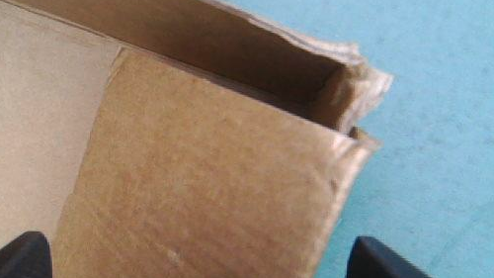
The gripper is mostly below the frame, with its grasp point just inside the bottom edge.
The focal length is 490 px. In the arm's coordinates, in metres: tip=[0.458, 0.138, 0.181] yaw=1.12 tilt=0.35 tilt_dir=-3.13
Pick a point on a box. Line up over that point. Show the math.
Box: pixel (72, 96)
Going straight down, the gripper lands at: (230, 201)
Offset right in the image ≈ -0.075 m
Offset up in the image ≈ 0.045 m
Image right, in the arm's axes = (cos(yaw), sin(yaw)) = (cos(1.12), sin(1.12)) = (0.436, 0.900)
Image up, in the arm's axes = (-sin(yaw), cos(yaw)) = (-0.900, 0.436)
Move = offset right · image right + offset up · image up = -0.075 · (0.436, 0.900) + 0.045 · (-0.900, 0.436) = (-0.073, -0.048) m
Goal = tip + move = (0.458, 0.138) + (-0.073, -0.048) = (0.385, 0.090) m
Length of the move = √((-0.073)² + (-0.048)²) = 0.087 m
Lined up already (within 0.02 m)? 0.087 ≥ 0.02, so no
